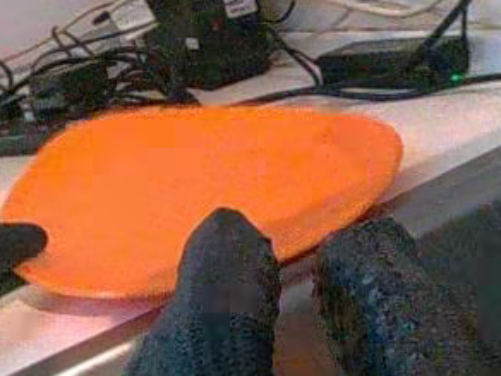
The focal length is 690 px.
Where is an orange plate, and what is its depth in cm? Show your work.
Location: (122, 186)
Edges: (2, 212), (387, 188)
Apparent span = sqrt((387 - 2)^2 + (212 - 188)^2) = 386 px
Actual span: about 22.1 cm
Distance from the camera = focal length * actual span / apparent span = 690 * 22.1 / 386 = 39.5 cm
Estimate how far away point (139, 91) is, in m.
0.70
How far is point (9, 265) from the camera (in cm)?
33.2
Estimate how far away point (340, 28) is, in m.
0.71
